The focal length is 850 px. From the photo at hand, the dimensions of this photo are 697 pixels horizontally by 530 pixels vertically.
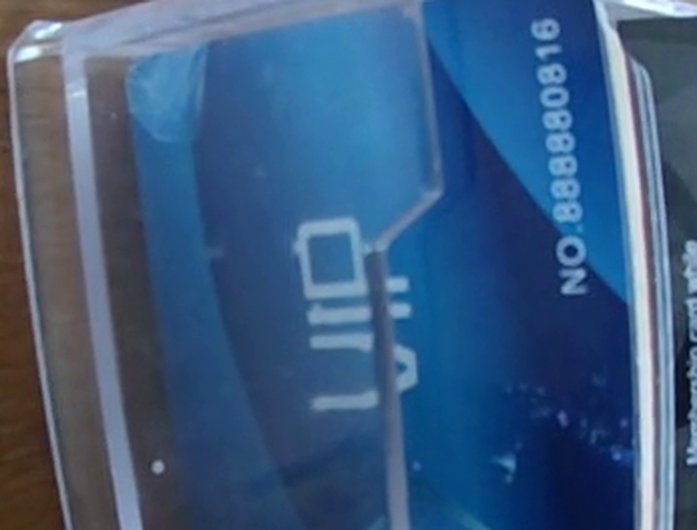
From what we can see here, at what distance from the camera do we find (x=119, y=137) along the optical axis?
0.306ft

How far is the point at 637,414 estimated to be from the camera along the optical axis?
71 millimetres

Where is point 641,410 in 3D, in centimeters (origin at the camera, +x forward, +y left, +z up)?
(7.1, -2.6, -1.3)

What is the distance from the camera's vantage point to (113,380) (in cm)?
9.3

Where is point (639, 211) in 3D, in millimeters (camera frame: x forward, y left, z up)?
(70, -25, 5)

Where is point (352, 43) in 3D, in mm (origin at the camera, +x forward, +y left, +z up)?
(75, 0, 20)

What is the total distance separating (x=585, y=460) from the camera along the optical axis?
0.073 metres

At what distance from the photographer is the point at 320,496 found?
0.083 meters

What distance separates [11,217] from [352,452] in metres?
0.046

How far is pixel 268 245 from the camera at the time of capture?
8.1cm

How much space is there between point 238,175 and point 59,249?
2.6 cm

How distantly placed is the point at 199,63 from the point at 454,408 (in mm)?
41

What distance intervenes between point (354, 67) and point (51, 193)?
40mm

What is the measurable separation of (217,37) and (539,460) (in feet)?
0.165

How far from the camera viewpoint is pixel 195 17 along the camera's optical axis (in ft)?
0.273

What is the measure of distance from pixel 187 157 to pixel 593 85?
0.040 metres

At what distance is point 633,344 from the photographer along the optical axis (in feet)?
0.232

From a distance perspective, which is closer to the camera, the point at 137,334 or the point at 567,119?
the point at 567,119

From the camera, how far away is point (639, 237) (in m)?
0.070

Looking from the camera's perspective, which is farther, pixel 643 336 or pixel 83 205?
pixel 83 205

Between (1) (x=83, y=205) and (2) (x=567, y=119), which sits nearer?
(2) (x=567, y=119)
